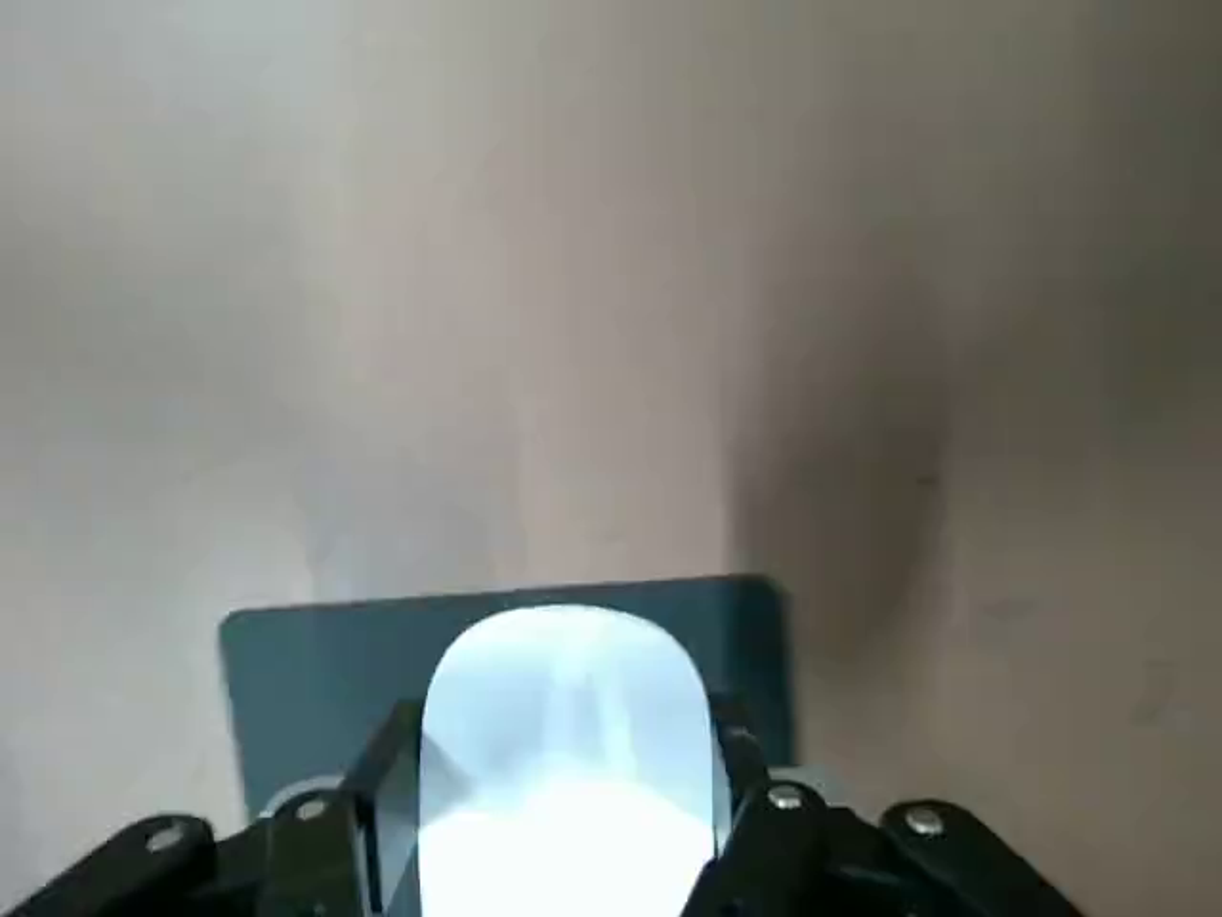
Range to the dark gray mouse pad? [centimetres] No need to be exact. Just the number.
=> 27
